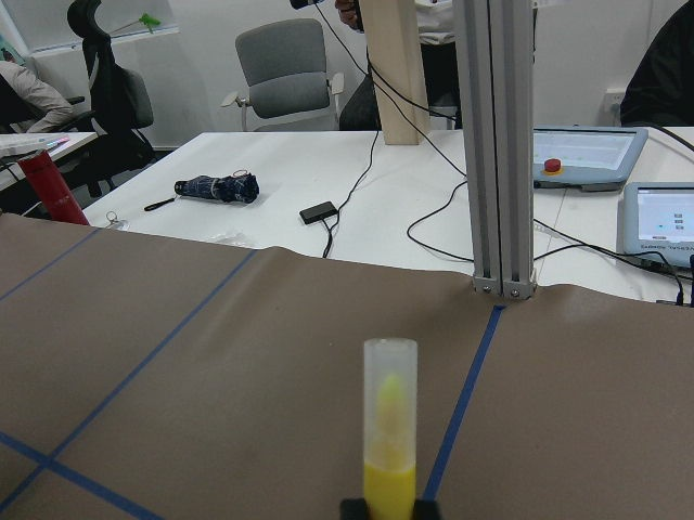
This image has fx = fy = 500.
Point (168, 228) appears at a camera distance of 117.6 cm.
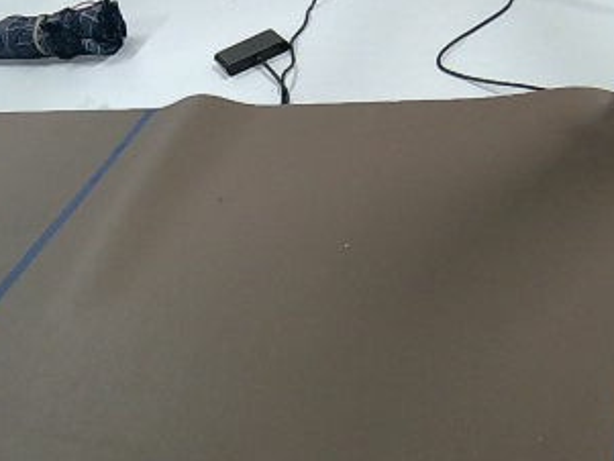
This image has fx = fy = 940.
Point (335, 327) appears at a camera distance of 50.9 cm.
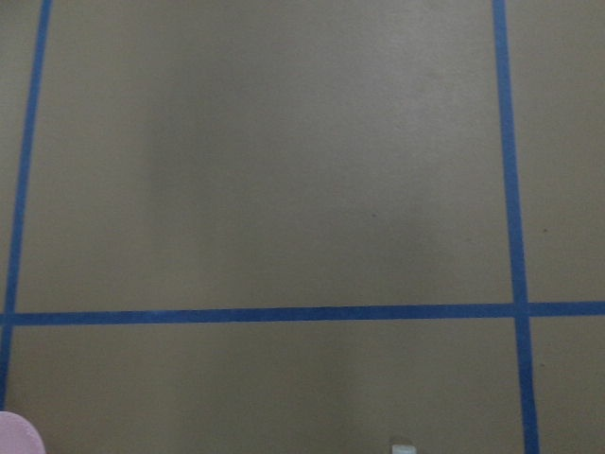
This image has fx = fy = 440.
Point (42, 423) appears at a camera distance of 34.5 cm.
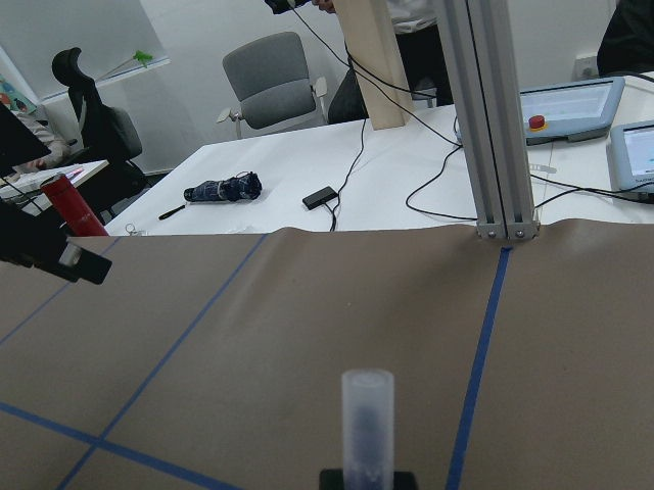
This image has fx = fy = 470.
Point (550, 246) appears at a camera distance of 54.7 cm.
